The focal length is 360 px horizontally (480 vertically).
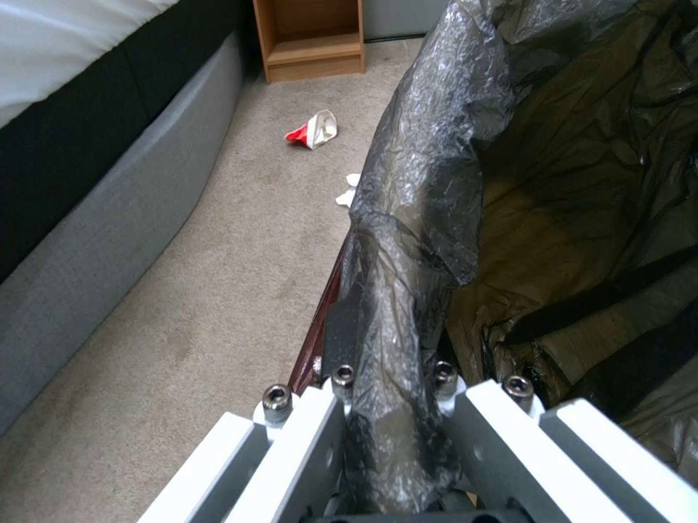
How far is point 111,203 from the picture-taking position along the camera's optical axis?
26.35 inches

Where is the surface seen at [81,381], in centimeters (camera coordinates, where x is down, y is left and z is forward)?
(15.0, 44.8, 59.7)

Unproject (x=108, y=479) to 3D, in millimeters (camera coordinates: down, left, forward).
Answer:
(226, 331, 492)

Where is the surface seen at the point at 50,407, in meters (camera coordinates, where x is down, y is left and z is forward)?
(0.174, 0.477, 0.570)

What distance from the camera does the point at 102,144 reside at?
2.155 feet

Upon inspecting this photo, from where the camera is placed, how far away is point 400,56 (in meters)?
1.502

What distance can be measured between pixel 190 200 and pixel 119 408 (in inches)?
17.11

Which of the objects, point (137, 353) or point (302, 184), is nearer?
point (137, 353)

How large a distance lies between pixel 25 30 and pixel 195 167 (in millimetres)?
424

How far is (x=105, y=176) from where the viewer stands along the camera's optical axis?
0.661 metres

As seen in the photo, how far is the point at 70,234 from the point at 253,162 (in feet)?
1.674

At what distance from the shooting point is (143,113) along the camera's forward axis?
2.504 ft

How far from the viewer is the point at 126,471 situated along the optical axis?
0.497 m

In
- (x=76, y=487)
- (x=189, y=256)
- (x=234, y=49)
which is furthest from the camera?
(x=234, y=49)

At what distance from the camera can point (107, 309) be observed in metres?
0.689

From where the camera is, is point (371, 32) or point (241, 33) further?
point (371, 32)

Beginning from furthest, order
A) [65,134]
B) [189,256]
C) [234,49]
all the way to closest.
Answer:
[234,49] → [189,256] → [65,134]

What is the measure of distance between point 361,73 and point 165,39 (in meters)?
0.776

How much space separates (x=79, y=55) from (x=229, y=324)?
16.37 inches

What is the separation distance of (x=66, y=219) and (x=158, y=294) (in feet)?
0.606

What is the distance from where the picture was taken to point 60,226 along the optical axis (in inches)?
22.75

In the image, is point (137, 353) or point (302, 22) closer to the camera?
point (137, 353)

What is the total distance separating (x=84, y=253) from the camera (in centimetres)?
62.5
